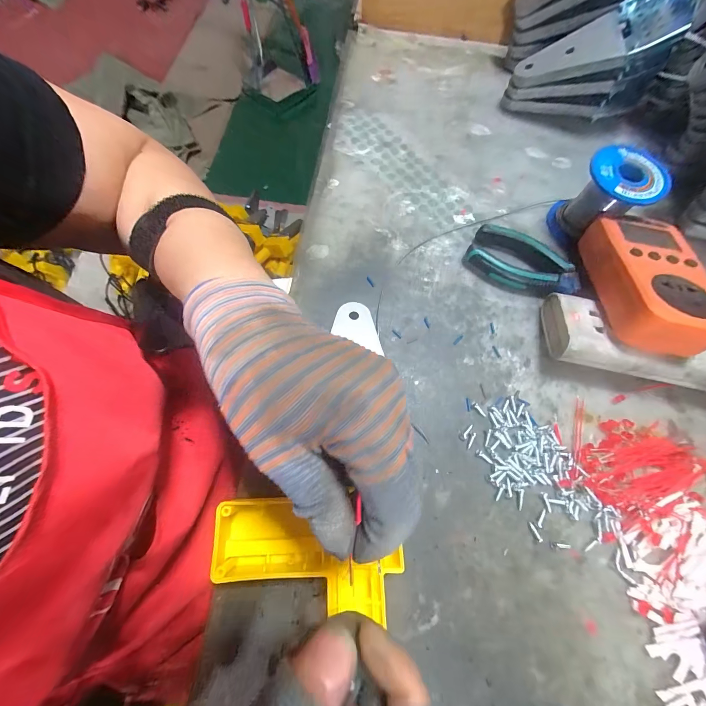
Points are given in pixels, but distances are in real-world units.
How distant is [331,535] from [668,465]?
0.266 meters

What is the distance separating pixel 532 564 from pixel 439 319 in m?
0.192

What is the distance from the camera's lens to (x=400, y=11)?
1.365 ft

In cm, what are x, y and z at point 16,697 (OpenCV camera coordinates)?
(-15.7, 16.0, 14.1)

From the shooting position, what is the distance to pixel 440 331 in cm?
26.7

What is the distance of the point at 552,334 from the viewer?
248mm

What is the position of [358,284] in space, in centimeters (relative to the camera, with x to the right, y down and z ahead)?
(0.5, -6.3, 27.8)

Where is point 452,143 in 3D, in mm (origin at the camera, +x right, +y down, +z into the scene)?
(114, -239, 345)

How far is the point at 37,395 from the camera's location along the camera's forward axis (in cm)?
15.0

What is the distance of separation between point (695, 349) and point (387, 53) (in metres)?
0.476

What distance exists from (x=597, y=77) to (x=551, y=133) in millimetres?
54

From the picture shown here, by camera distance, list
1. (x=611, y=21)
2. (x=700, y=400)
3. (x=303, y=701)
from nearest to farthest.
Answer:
(x=303, y=701) < (x=700, y=400) < (x=611, y=21)

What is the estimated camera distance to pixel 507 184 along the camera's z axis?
0.330m

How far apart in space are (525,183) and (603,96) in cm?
12.7

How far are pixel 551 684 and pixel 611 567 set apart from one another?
0.274 ft

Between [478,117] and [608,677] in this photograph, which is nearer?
[608,677]

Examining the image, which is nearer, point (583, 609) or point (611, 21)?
point (583, 609)

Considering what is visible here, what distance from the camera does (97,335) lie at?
0.187 meters

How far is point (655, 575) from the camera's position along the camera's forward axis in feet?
0.679

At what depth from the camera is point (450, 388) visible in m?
0.250

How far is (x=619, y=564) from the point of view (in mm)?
210

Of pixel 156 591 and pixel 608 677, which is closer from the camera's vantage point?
pixel 608 677

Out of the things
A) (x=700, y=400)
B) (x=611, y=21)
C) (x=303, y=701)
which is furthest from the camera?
(x=611, y=21)
